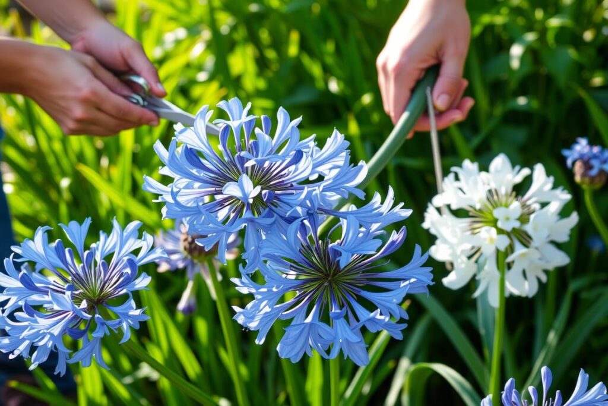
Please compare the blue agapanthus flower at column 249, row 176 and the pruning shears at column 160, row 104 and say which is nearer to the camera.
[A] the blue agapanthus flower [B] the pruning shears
[A] the blue agapanthus flower
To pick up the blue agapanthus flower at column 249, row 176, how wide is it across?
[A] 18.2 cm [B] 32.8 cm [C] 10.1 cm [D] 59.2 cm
[A] 18.2 cm
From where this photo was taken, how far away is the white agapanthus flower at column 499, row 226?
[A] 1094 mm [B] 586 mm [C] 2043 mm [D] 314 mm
[A] 1094 mm
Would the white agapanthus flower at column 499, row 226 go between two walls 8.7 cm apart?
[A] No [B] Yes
[A] No
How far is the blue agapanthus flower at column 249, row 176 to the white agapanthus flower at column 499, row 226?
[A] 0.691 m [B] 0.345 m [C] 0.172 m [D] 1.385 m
[B] 0.345 m
